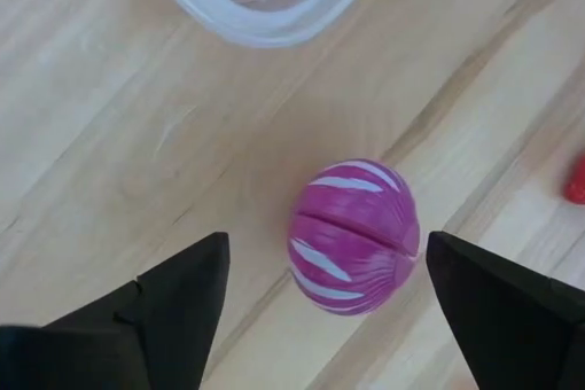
<question>In the wrist camera's image, what's the vertical gap between the striped purple ball and the gripper's pointing direction?</question>
<answer>3 millimeters up.</answer>
